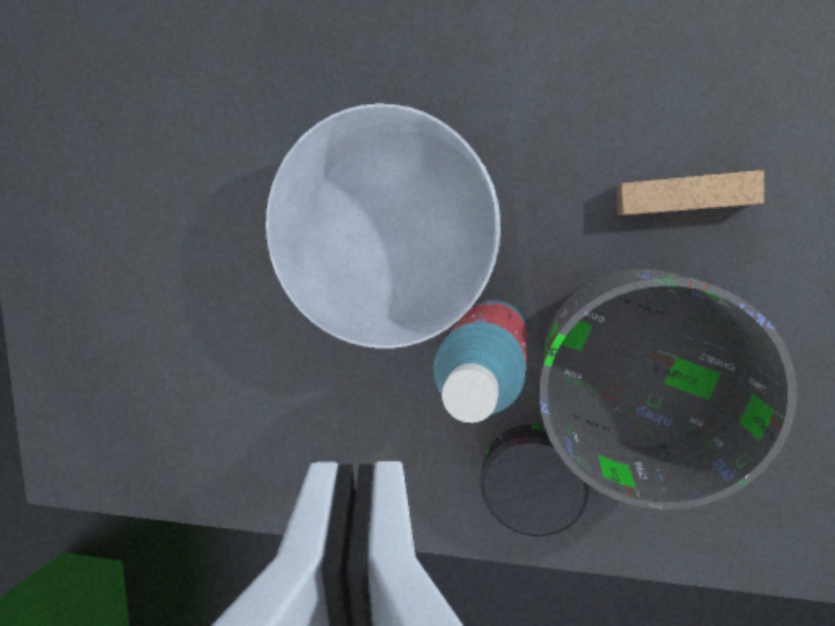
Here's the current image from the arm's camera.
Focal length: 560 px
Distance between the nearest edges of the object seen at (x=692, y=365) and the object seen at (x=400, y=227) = 2.2 inches
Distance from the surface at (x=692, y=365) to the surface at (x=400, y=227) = 9.9 inches
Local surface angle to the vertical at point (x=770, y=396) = 1°
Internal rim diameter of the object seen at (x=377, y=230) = 6.5 inches
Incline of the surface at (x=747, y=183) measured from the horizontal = 0°
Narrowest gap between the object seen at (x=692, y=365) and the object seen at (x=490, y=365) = 0.4 inches
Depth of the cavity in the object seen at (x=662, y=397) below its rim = 3.4 inches
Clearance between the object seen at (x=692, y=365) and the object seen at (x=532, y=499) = 0.4 inches
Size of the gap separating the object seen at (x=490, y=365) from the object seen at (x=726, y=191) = 4.2 inches
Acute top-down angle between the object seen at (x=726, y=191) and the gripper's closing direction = 4°
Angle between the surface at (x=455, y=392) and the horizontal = 0°
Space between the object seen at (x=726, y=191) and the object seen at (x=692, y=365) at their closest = 1.6 inches
